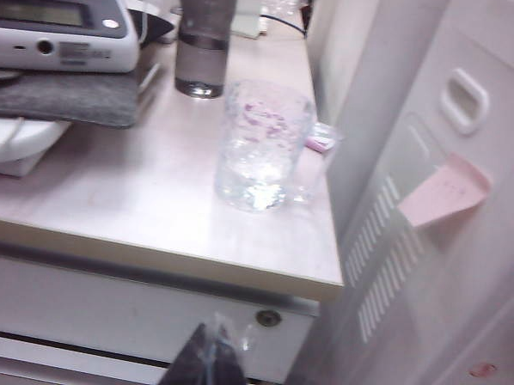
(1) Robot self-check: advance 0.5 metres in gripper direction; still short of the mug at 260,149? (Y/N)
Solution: N.
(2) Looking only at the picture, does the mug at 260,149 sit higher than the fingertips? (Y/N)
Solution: Y.
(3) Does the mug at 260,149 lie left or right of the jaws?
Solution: right
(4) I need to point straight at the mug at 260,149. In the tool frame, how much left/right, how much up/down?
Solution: Right by 0.019 metres, then down by 0.053 metres.
